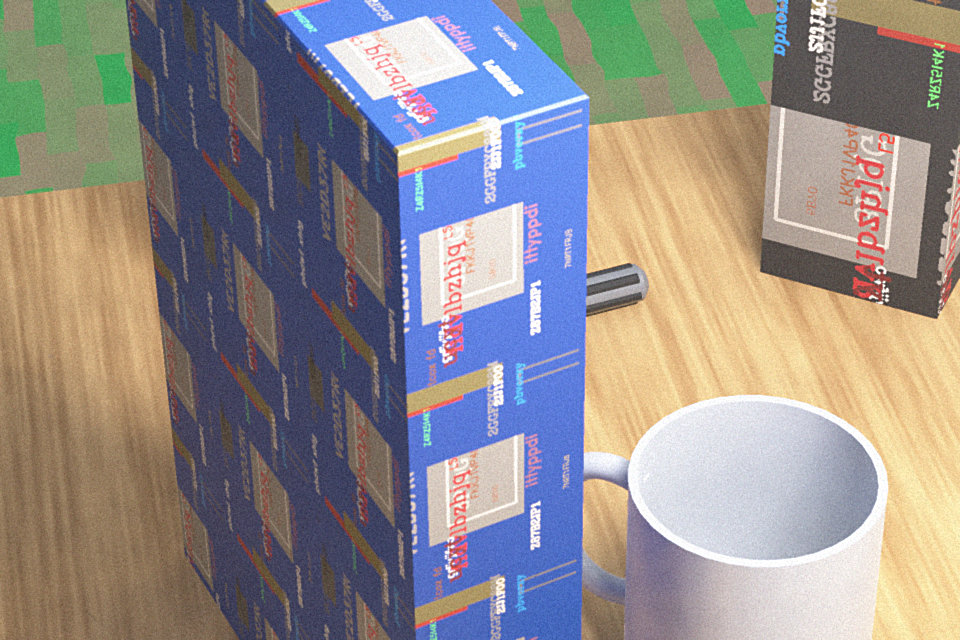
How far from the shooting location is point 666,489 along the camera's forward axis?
1.00m

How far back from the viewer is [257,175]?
0.85 metres

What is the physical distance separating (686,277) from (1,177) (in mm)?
1242

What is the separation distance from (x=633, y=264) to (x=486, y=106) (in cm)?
45.0

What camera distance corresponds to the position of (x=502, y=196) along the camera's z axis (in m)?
0.76

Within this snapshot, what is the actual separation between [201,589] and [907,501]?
0.28m

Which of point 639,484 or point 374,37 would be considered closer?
point 374,37

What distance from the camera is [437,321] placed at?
30.46 inches

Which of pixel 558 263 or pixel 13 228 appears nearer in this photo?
pixel 558 263

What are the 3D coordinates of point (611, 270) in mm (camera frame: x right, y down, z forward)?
(57, -21, 1189)

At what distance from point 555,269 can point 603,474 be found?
0.705 ft

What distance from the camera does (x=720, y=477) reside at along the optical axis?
3.325 ft

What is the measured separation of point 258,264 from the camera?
0.88m

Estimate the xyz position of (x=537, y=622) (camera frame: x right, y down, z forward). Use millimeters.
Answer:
(18, 95, 867)

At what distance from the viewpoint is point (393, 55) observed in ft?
2.53

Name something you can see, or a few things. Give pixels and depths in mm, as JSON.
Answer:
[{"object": "mug", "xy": [749, 510], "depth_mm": 1025}]

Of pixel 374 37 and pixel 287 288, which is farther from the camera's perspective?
pixel 287 288

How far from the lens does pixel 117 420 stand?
1.14 m
